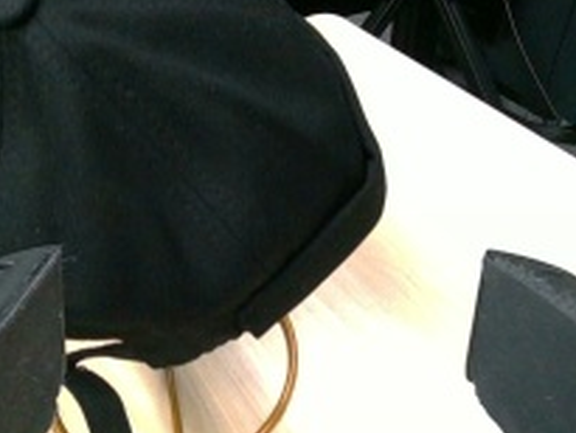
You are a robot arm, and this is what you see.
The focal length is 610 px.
> In this picture, how far from the camera is the point at <473, 150>?
50 centimetres.
> Distance of the point at <245, 29> from the lens?
19 centimetres.
> depth from camera for the point at <414, 217>
45 centimetres.
> How far is the point at <299, 324> from me, looking through this camera?
39 centimetres.
> Determine whether the point at <271, 369> is positioned at a distance of less than 19 centimetres from the camera. Yes or no?
No.
> distance from the point at <245, 29> to the point at <445, 66>?
158 centimetres.
> Of the point at <203, 116> and the point at <445, 66>, which lies nearer to the camera?
The point at <203, 116>.
